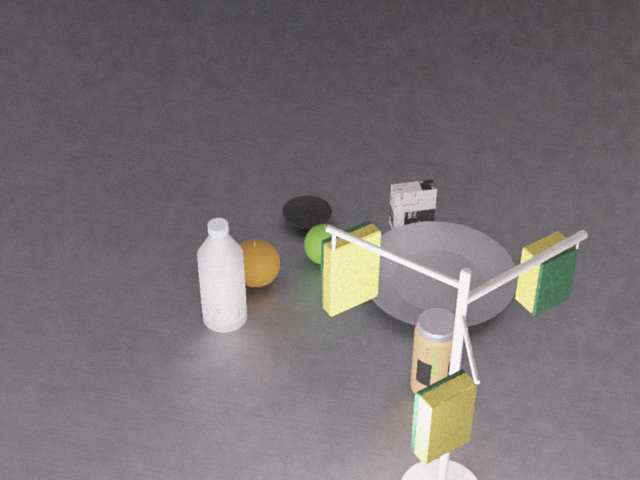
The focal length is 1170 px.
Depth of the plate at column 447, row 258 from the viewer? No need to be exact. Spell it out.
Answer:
One hundred ninety-four centimetres
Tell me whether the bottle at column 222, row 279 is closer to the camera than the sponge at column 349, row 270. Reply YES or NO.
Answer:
NO
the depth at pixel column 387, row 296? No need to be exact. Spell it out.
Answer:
One hundred eighty-seven centimetres
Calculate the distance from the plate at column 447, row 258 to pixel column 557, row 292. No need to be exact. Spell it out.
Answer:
Fifty centimetres
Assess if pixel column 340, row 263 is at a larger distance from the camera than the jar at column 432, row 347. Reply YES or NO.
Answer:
NO
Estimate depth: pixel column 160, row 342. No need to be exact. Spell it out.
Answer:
One hundred eighty-one centimetres
